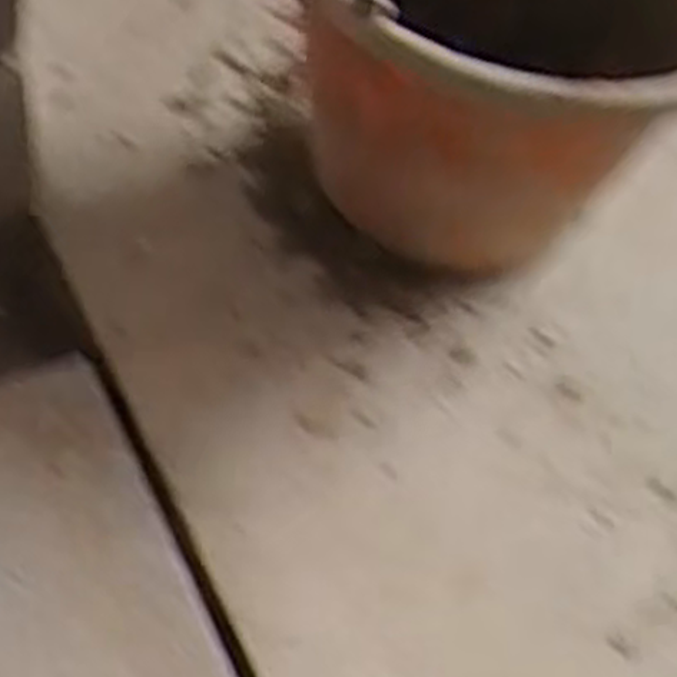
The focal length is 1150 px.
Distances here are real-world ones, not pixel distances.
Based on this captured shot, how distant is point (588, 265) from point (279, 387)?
19.5cm

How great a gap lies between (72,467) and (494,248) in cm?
25.8

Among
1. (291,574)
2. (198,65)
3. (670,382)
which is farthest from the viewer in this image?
(198,65)

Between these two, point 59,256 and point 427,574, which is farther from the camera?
point 59,256

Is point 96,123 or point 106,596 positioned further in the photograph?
point 96,123

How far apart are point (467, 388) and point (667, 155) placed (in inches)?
7.61

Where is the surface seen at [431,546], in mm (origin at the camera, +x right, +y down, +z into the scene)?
(43, 97, 538)

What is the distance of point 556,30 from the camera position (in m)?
0.683

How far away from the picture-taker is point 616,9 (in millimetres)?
661

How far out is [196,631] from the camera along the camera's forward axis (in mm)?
488

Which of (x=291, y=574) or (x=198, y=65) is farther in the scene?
(x=198, y=65)

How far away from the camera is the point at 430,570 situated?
53.1cm

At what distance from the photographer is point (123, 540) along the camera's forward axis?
500 mm

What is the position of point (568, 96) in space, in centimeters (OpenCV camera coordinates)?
(9.5, -10.1, 48.7)

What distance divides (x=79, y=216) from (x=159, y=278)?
6.9 cm

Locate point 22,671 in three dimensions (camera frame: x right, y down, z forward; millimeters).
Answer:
(-130, 137, 463)

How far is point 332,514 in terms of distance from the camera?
1.775 feet

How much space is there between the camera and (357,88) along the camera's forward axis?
0.532 meters

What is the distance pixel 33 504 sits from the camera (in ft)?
1.664

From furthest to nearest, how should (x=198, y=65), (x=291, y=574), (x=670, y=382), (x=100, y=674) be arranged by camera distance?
(x=198, y=65) → (x=670, y=382) → (x=291, y=574) → (x=100, y=674)

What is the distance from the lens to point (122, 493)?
0.511m

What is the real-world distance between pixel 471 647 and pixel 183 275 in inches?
9.52

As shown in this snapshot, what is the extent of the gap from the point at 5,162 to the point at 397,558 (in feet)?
0.954
